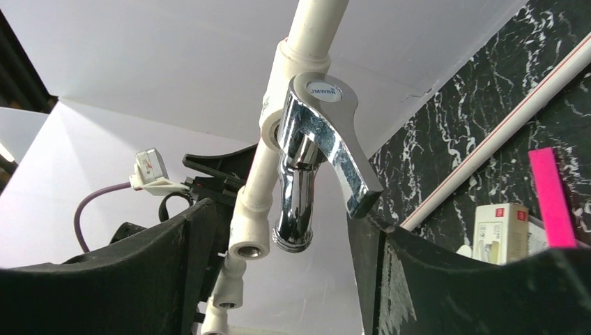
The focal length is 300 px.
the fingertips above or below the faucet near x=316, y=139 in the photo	Below.
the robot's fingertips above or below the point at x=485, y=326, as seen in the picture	Above.
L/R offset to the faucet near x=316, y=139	1.6 cm to the right.
